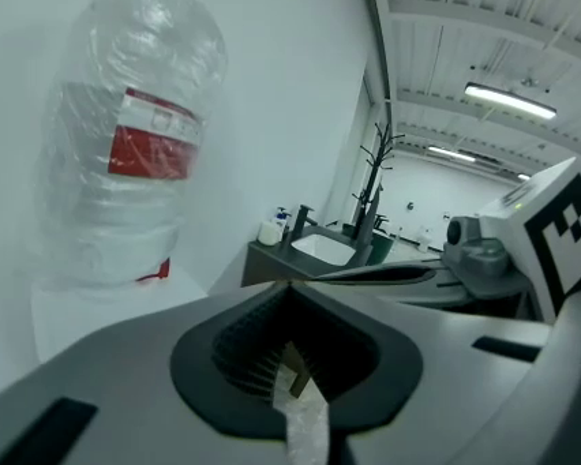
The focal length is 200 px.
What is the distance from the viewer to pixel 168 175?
0.834 ft

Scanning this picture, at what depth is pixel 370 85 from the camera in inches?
85.88

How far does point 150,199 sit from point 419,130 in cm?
484.0

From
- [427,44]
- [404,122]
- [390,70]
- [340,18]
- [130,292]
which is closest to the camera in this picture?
[130,292]

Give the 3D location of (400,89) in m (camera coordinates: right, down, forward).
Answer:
(1.751, -2.147, 2.470)

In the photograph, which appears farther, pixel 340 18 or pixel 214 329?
pixel 340 18

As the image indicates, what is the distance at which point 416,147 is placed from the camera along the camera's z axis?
4015 mm

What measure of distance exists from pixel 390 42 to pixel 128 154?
2.403 meters

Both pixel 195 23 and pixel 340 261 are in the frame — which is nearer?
pixel 195 23

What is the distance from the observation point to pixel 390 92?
2359 mm

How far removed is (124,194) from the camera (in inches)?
8.17

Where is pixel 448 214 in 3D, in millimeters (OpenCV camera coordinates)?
(3634, -262, 4114)

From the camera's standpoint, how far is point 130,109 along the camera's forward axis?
6.46 inches

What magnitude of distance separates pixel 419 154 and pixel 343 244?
13.619ft

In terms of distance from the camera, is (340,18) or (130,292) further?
(340,18)

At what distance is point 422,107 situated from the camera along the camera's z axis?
2.506m

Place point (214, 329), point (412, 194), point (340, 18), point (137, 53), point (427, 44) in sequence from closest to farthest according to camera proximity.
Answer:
point (214, 329) → point (137, 53) → point (340, 18) → point (427, 44) → point (412, 194)

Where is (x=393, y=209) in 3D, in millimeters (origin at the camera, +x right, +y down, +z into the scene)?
(2430, -480, 4564)

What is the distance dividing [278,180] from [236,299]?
35.68 inches

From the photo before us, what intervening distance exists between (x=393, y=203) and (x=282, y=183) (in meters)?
4.320

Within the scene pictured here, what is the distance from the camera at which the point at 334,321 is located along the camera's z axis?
0.269 ft

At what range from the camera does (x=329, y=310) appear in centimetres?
8.5

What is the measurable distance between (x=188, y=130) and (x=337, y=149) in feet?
4.932
